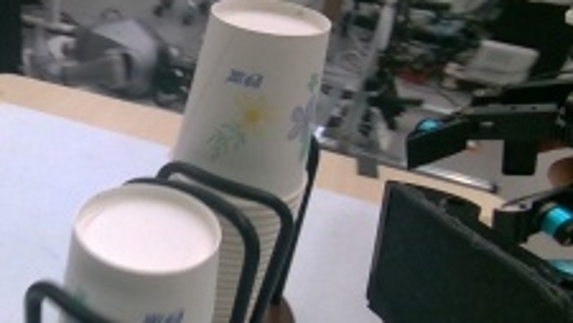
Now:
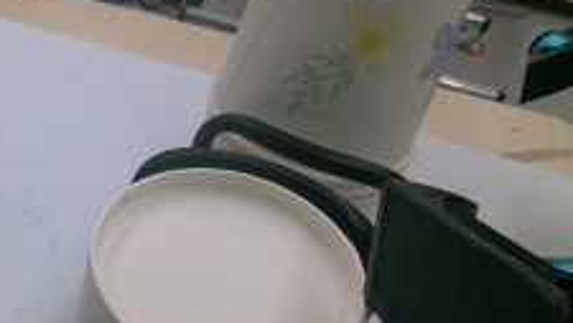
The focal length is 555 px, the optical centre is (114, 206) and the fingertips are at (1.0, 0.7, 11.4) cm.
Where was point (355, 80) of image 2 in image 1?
[246, 139]
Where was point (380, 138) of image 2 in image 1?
[268, 176]
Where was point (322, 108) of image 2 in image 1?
[230, 156]
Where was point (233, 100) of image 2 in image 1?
[181, 154]
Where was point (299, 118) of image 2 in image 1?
[217, 163]
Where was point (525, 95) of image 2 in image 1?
[410, 163]
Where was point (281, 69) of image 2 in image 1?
[205, 134]
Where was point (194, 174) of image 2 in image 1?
[138, 187]
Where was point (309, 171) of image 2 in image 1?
[224, 195]
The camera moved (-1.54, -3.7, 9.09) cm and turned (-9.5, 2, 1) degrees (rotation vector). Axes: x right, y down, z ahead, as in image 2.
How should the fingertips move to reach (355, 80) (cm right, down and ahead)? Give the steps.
Match in image 1: (246, 139)
Lens distortion: small
With the camera's turn undone = (246, 139) rotated by (9.5, -2, -1) degrees = (228, 42)
Parallax in x = 228 - 355 = -127 px
Pixels from centre = 228 - 114 = 114 px
Depth = (focal length · move right - pixels from centre · move ahead) / parallax = (555 · (-1.54) - 114 · 9.09) / (-127) = (-854.7 - 1036.26) / (-127) = -1890.96 / (-127) = 14.9 cm
Right of the camera = (x - centre x) · depth / focal length = (355 - 114) · 14.9 / 555 = 6.5 cm
Down from the camera = (y - centre y) · depth / focal length = (80 - 206) · 14.9 / 555 = -3.4 cm
Offset = (right, down, depth) - fingertips = (6.5, -3.4, 14.9) - (1.0, 0.7, 11.4) = (5.5, -4.1, 3.5) cm
Between the fingers? no
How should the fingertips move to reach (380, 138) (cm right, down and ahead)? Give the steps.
Match in image 1: (268, 176)
Lens distortion: small
With the camera's turn undone = (268, 176) rotated by (9.5, -2, -1) degrees = (249, 80)
Parallax in x = 249 - 380 = -131 px
Pixels from centre = 249 - 114 = 135 px
Depth = (focal length · move right - pixels from centre · move ahead) / parallax = (555 · (-1.54) - 135 · 9.09) / (-131) = (-854.7 - 1227.15) / (-131) = -2081.85 / (-131) = 15.9 cm
Right of the camera = (x - centre x) · depth / focal length = (380 - 114) · 15.9 / 555 = 7.6 cm
Down from the camera = (y - centre y) · depth / focal length = (138 - 206) · 15.9 / 555 = -1.9 cm
Offset = (right, down, depth) - fingertips = (7.6, -1.9, 15.9) - (1.0, 0.7, 11.4) = (6.6, -2.6, 4.5) cm
Between the fingers? no
